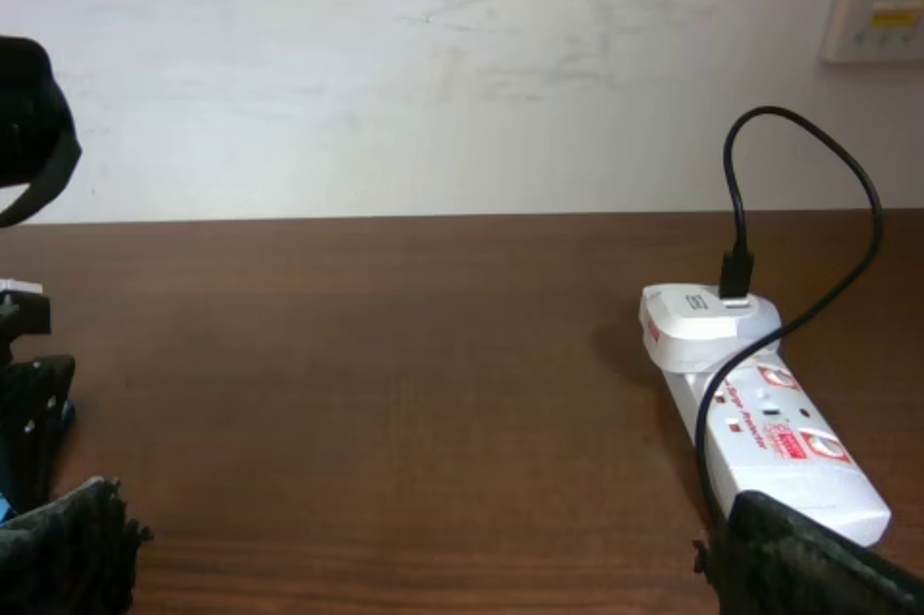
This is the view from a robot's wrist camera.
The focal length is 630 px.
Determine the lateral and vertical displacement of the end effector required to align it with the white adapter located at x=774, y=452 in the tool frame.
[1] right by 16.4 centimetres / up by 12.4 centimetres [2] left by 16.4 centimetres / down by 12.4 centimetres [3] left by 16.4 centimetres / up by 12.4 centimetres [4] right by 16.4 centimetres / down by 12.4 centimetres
[4] right by 16.4 centimetres / down by 12.4 centimetres
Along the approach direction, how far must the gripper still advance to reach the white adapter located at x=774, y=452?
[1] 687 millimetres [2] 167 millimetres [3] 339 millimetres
[2] 167 millimetres
